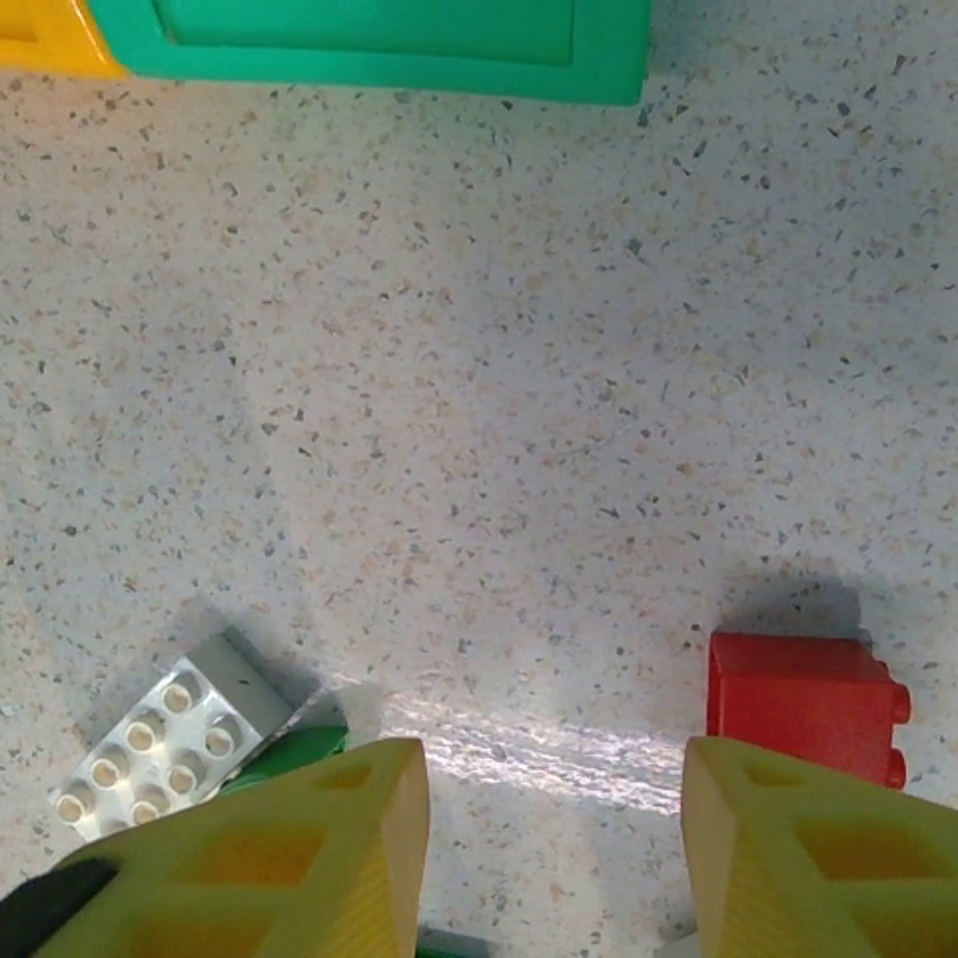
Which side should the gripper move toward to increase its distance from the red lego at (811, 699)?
Left

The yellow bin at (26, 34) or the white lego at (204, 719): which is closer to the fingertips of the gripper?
The white lego

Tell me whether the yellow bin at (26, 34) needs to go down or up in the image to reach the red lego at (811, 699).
Down

